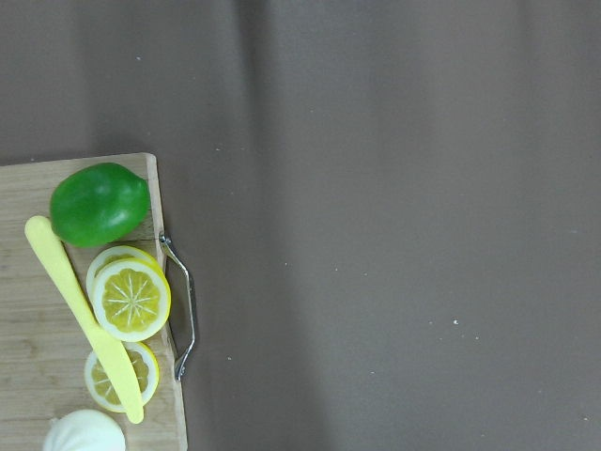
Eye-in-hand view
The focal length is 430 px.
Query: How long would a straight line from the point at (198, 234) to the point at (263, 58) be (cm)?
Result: 14.3
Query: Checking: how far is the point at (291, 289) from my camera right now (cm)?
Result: 33.8
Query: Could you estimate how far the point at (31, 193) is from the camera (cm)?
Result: 33.1
